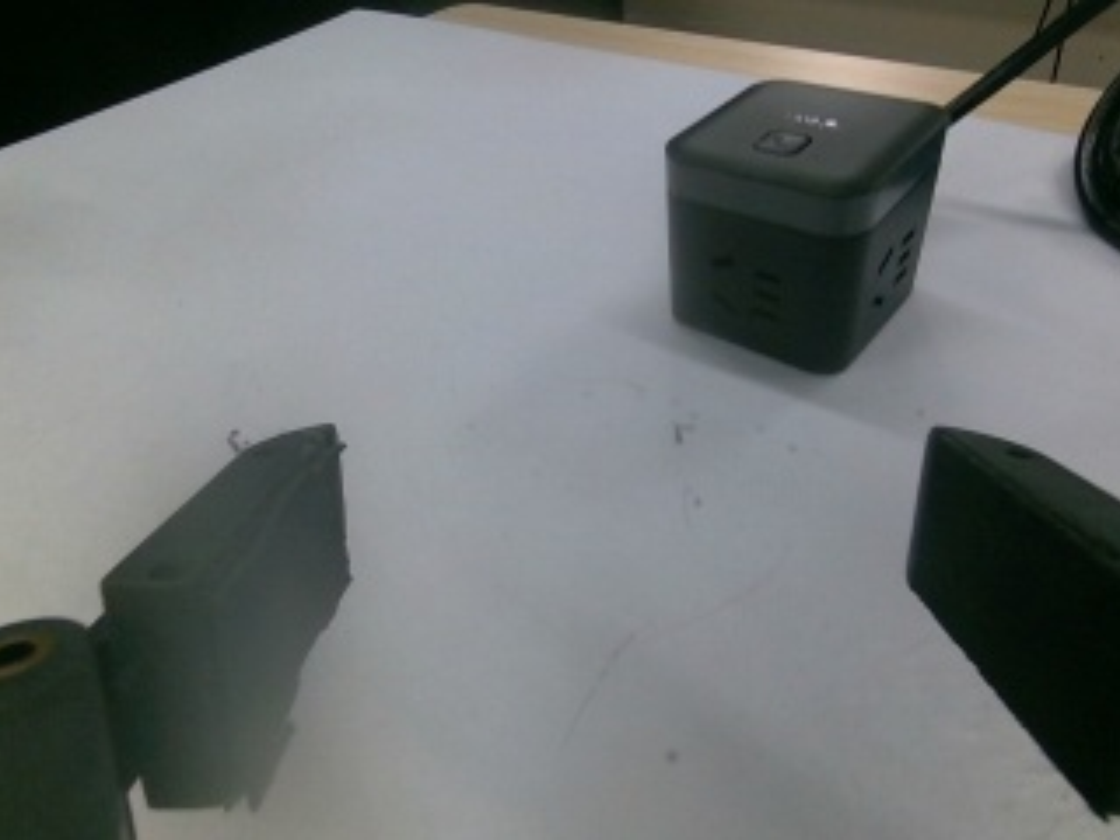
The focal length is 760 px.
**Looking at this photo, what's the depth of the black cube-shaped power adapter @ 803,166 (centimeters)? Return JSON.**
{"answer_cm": 18.7}

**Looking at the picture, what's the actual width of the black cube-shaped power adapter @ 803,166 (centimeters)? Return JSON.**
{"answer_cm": 7.2}

